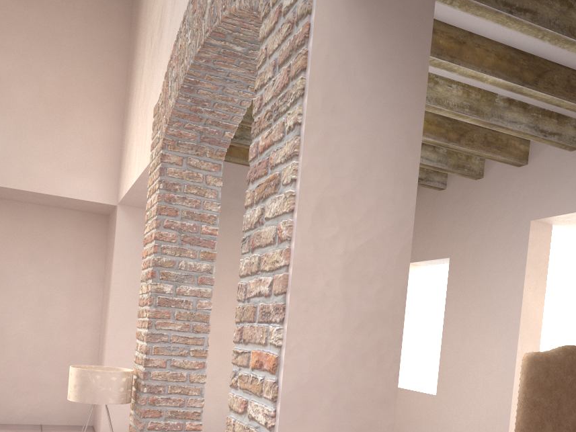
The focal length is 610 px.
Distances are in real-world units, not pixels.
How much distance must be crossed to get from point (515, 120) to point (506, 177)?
3.32 feet

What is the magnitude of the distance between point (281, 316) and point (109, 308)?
4495mm

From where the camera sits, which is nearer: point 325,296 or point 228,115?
point 325,296

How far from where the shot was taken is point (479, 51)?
3651 millimetres

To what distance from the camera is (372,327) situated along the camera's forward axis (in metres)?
1.79

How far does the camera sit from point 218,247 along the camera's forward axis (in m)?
6.36

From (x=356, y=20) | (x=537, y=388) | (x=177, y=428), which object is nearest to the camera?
(x=356, y=20)

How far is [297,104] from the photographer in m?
1.86

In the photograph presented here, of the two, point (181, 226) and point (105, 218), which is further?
point (105, 218)

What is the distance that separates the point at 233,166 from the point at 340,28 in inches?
186

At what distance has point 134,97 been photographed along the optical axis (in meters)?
5.56

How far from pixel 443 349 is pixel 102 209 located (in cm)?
363

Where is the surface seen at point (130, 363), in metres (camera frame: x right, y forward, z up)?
(-1.52, 5.77, -1.40)

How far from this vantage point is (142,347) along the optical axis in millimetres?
3769

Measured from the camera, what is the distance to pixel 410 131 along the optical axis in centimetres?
193

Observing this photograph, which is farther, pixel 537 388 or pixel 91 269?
pixel 91 269

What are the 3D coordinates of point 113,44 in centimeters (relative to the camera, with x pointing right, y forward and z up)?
(-162, 628, 154)

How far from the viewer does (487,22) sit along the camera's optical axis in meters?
3.53

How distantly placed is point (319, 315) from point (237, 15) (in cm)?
146

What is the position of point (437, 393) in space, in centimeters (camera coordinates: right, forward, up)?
(142, 556, -165)

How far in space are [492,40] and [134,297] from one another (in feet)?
12.6

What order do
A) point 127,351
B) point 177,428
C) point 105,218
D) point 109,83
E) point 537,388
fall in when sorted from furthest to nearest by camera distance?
point 105,218, point 109,83, point 127,351, point 177,428, point 537,388

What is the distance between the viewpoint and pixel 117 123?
20.3 feet
